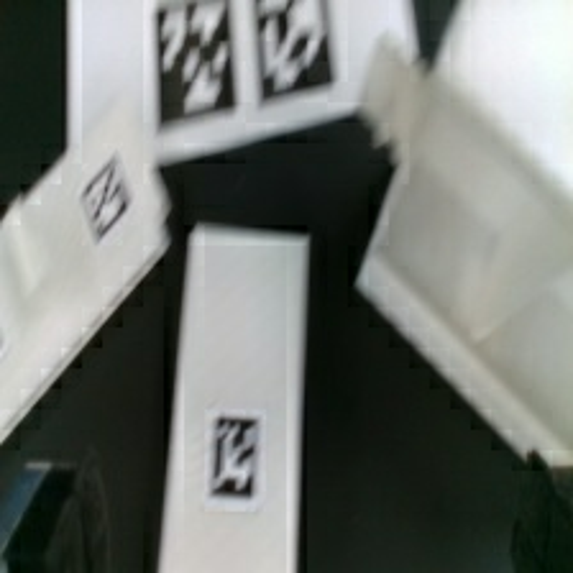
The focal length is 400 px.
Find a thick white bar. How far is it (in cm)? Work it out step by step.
Pixel: (241, 344)
Opposite edges: (178, 398), (301, 406)
Size in pixels = √((301 - 178)² + (406 - 398)²) = 123 px
Physical size ≈ 5.7 cm
Depth = focal length × physical size / size in pixels = 400 × 5.7 / 123 = 18.5 cm
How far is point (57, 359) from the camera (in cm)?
21.4
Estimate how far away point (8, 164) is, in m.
0.239
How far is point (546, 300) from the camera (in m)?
0.234
